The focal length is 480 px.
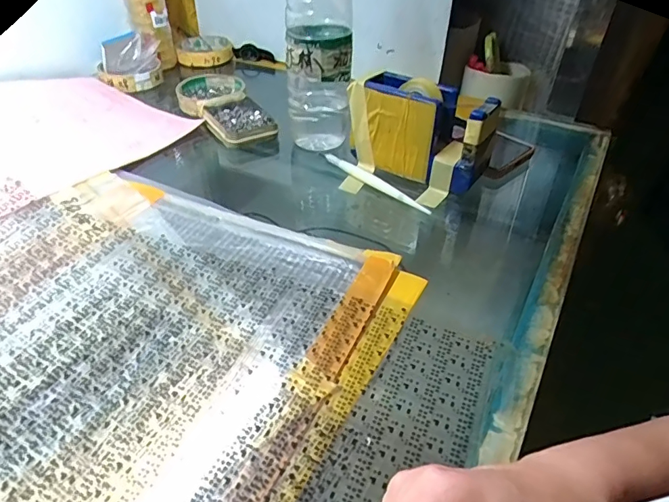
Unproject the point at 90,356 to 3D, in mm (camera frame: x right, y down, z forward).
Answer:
(-149, 64, 293)

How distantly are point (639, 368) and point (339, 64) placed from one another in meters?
1.52

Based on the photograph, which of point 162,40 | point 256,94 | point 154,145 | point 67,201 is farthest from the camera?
point 256,94

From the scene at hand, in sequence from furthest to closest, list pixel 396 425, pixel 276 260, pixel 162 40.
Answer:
pixel 162 40 → pixel 276 260 → pixel 396 425

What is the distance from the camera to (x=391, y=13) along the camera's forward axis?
0.64m

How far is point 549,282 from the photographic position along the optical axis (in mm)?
363

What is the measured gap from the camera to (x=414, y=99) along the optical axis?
429mm

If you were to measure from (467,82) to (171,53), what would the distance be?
0.44 meters

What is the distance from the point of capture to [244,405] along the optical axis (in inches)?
10.56

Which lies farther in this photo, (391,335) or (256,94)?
(256,94)

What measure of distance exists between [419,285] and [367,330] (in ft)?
0.20

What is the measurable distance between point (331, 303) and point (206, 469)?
132mm

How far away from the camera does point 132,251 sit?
1.218ft

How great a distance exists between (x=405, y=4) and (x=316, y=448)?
0.56m

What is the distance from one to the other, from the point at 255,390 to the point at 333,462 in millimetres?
61

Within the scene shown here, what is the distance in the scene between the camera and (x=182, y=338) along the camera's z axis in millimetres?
305

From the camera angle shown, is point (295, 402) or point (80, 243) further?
point (80, 243)

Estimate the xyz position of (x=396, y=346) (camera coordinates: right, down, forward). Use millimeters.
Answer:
(39, 61, 304)

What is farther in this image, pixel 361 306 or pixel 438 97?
pixel 438 97

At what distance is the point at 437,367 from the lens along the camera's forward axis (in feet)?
0.97

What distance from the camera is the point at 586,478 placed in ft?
0.67

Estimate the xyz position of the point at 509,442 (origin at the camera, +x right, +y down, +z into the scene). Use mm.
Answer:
(96, 106, 265)

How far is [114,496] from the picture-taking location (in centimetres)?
23.0
